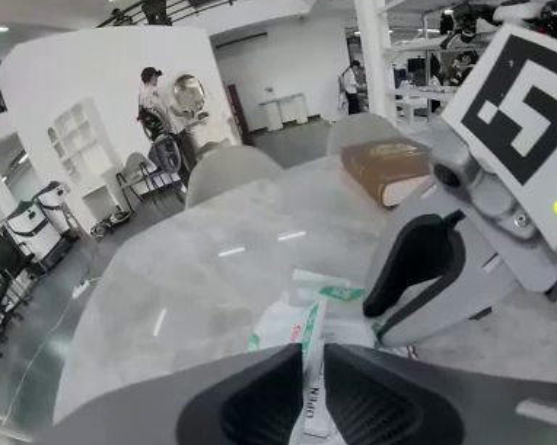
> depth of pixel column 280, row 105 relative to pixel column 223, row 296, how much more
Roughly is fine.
The gap is 508 cm.
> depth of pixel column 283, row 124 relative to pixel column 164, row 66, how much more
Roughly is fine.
The gap is 293 cm.
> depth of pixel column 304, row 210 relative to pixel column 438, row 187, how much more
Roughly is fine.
The gap is 25 cm.
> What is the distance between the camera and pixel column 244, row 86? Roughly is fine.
That's 503 cm.
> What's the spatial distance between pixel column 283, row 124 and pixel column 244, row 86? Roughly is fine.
It comes to 139 cm.
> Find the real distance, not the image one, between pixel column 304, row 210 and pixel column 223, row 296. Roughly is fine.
~20 cm
